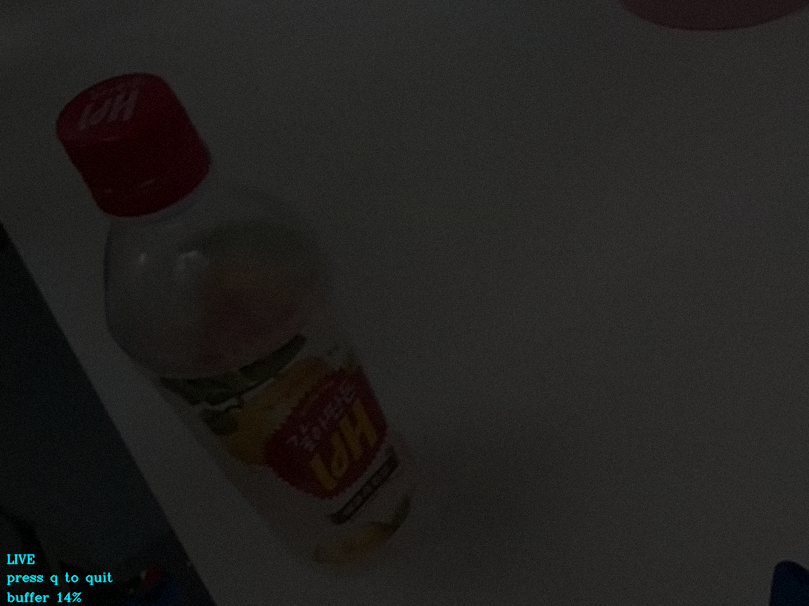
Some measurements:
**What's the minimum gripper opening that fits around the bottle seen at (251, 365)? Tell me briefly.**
My estimate is 2.5 inches.

